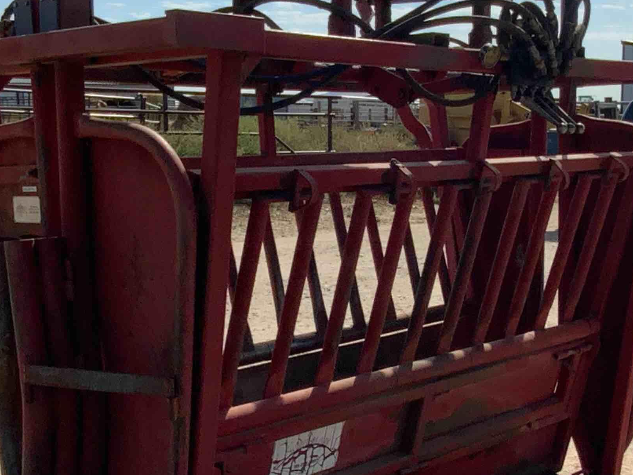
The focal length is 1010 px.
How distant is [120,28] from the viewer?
8.45 feet

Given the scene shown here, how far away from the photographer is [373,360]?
11.2 ft

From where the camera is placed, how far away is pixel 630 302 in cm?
433

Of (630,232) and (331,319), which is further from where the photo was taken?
(630,232)

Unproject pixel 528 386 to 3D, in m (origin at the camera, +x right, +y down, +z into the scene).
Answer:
(0.89, 0.63, 4.20)

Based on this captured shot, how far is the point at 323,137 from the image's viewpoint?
70.1 ft

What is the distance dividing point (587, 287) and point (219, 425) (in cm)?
218

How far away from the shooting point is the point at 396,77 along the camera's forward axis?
3.94m

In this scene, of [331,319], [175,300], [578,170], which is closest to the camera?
[175,300]

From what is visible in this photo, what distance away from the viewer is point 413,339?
343 centimetres

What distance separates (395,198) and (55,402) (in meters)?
1.18

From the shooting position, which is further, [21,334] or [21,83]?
[21,83]

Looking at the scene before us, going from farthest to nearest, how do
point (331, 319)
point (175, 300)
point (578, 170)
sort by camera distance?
point (578, 170)
point (331, 319)
point (175, 300)

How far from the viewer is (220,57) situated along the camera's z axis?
8.62ft

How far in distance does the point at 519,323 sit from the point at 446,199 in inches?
52.2

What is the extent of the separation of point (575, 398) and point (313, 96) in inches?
69.9

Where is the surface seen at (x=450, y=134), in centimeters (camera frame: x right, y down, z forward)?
(66, -50, 492)

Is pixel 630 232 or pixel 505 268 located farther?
pixel 630 232

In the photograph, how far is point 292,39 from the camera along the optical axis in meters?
2.76

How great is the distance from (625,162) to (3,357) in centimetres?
256

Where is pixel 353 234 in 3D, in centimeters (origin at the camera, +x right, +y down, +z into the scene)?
(12, -1, 309)

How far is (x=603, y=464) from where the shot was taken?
4.48m

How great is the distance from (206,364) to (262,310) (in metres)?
5.72
